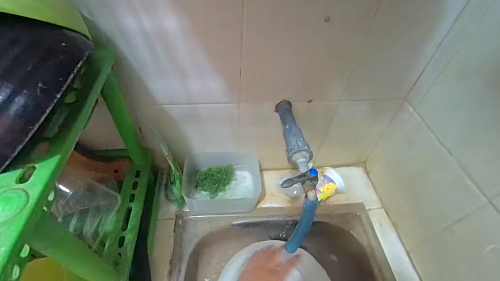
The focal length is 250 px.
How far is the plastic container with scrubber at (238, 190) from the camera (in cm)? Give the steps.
Opposite edges: (181, 185), (263, 185)
Actual size ≈ 18.2 cm
Apparent size = 263 - 181 = 82 px
Depth = focal length * actual size / apparent size = 250 * 18.2 / 82 = 55.5 cm
